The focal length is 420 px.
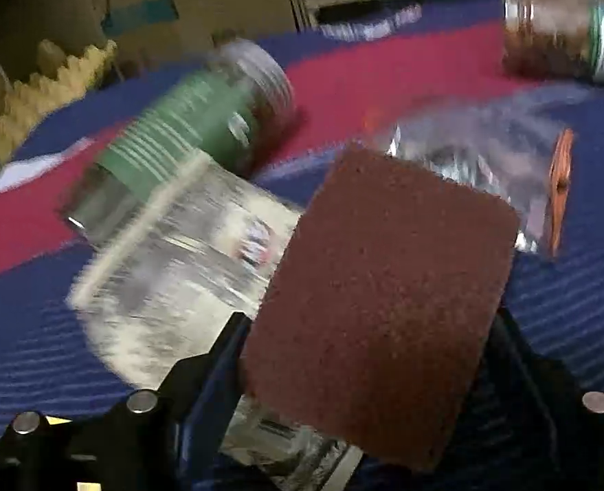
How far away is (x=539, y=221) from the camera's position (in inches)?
5.98

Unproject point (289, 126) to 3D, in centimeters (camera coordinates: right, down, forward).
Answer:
(-0.8, -6.8, 23.7)

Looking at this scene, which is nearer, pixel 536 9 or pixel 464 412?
pixel 464 412

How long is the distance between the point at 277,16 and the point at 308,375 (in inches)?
26.91

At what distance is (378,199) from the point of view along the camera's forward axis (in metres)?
0.124

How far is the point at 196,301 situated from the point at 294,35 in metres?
0.237

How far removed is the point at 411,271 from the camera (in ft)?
0.382

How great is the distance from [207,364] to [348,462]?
0.059 meters

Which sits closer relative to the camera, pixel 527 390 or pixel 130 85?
pixel 527 390

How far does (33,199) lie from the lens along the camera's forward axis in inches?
10.09

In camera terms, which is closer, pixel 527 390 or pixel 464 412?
pixel 527 390

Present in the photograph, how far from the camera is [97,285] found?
146 millimetres

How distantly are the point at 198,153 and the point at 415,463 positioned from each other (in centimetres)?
14.8

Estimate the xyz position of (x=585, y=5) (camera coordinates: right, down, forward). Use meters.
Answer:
(0.165, -0.143, 0.181)

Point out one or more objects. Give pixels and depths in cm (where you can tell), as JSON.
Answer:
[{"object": "clear printed wrapper", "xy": [183, 271]}, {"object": "green-labelled jar", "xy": [203, 126], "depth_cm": 18.5}, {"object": "dark red-brown card", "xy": [382, 305], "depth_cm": 11.5}]

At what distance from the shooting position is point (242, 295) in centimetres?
14.6

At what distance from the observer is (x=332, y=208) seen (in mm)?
126

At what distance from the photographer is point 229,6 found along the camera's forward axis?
640 mm
